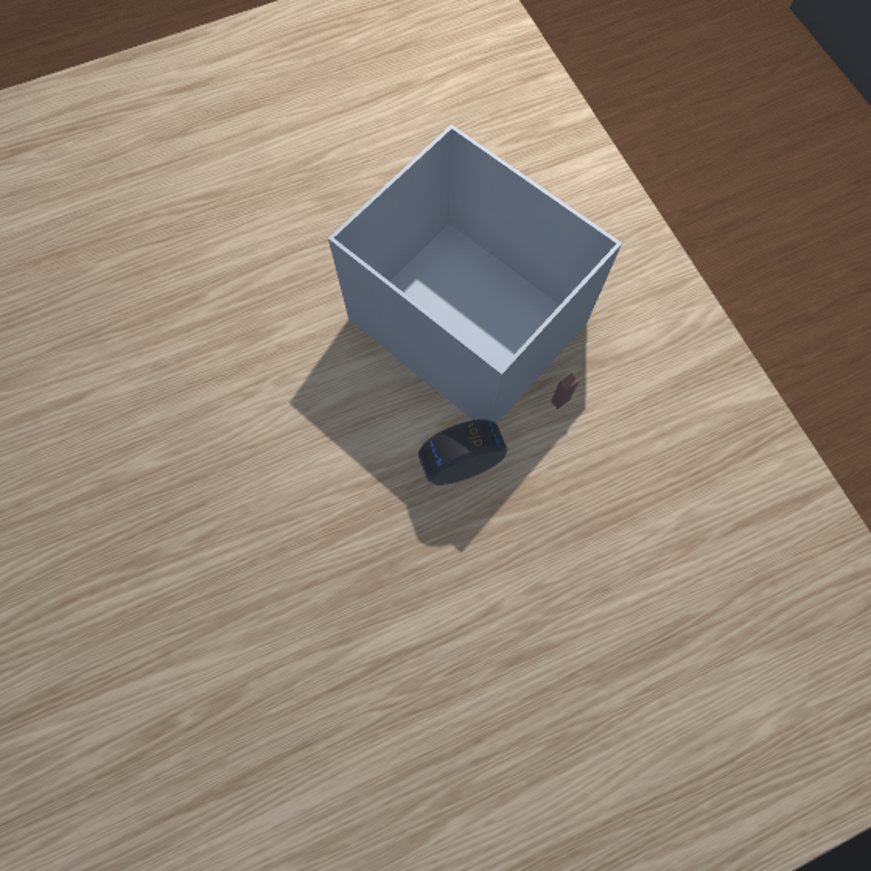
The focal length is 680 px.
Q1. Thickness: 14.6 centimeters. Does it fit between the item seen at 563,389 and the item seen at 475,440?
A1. no

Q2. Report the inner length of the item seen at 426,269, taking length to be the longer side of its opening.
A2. 20.0 centimeters

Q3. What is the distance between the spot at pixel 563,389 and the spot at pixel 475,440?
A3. 11.9 centimeters

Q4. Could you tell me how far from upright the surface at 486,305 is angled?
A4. 90 deg

